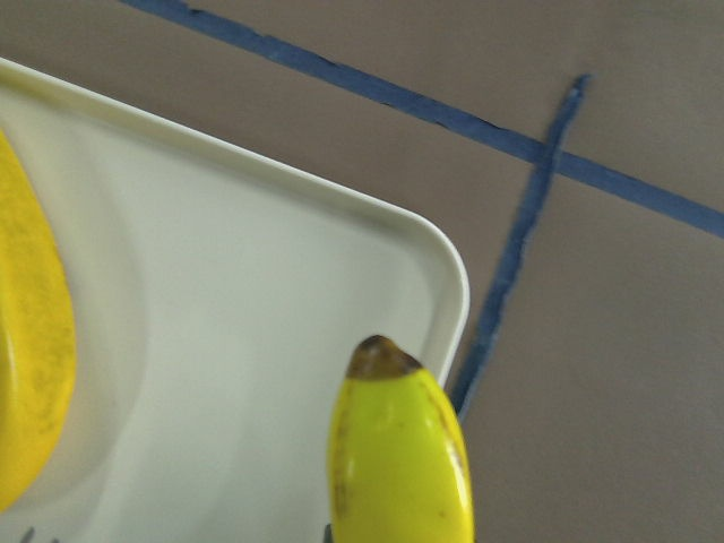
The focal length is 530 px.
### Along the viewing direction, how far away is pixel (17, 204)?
208 mm

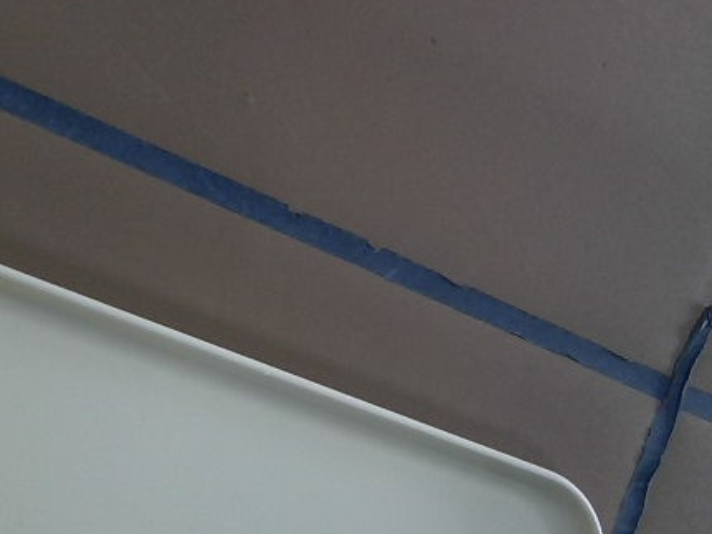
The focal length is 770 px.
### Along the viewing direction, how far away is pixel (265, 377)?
258 mm

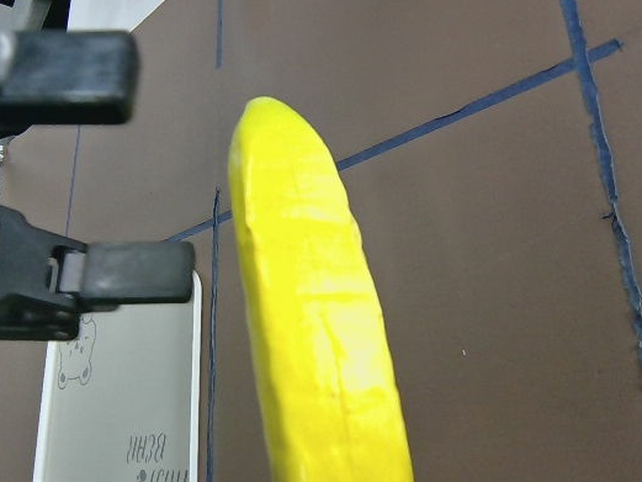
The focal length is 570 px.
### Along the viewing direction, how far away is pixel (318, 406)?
117 mm

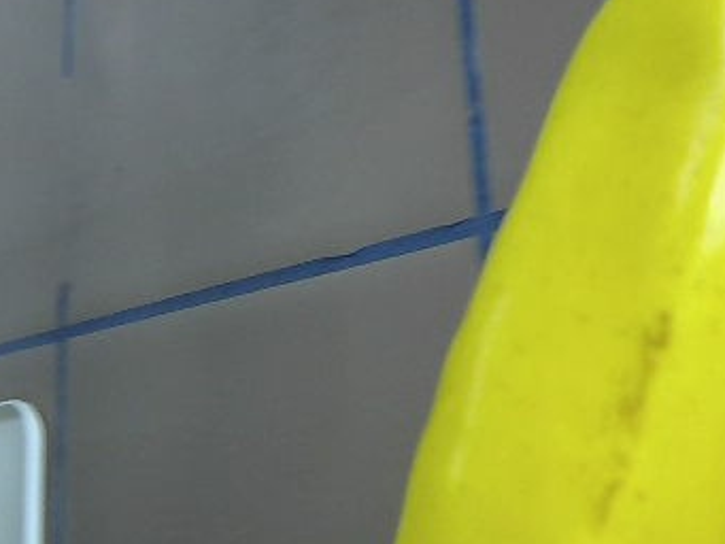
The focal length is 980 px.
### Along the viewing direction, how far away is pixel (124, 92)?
738 mm

